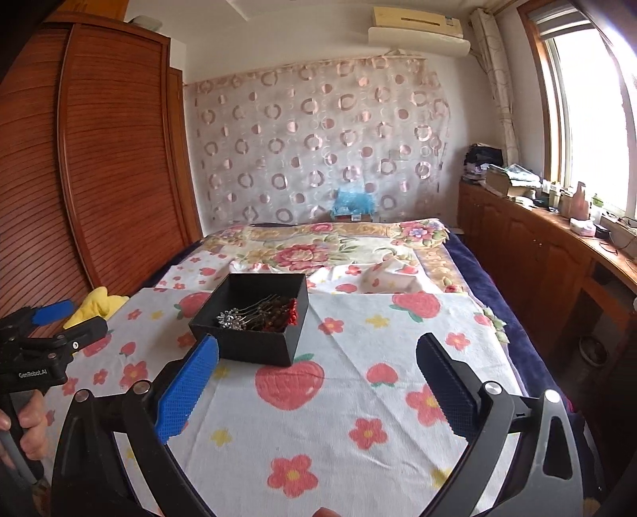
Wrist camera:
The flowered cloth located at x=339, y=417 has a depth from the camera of 21 cm.
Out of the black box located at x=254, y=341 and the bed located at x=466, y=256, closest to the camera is the black box.
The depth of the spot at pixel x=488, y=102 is 142 cm.
